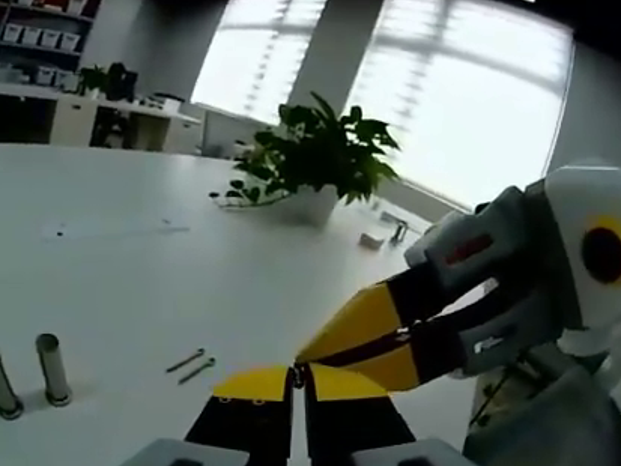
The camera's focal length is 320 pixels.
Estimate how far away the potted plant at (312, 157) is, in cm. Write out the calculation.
True size ≈ 40.1 cm
Endpoints: (255, 145), (396, 176)
Size in the image = √((396 − 255)² + (176 − 145)²) = 144 px
Distance from the camera = focal length × true size / size in the image = 320 × 40.1 / 144 = 89.1 cm
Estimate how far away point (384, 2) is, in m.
2.362
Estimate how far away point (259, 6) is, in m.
3.411
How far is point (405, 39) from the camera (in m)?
2.337
